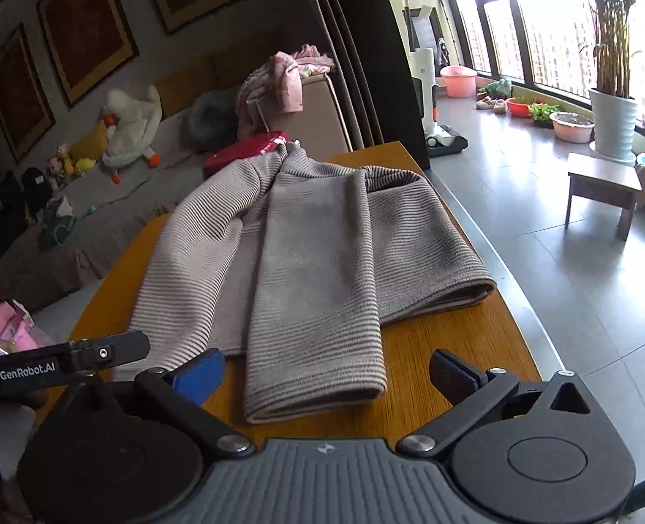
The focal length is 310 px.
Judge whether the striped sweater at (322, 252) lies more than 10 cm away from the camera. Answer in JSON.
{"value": true}
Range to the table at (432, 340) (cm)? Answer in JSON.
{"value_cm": 19.4}
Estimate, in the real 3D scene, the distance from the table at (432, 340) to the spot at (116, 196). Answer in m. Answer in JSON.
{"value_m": 2.089}
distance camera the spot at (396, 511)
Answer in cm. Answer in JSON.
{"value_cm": 3.7}
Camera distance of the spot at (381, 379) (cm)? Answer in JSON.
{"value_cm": 16.1}
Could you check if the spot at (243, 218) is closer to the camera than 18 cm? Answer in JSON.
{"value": false}
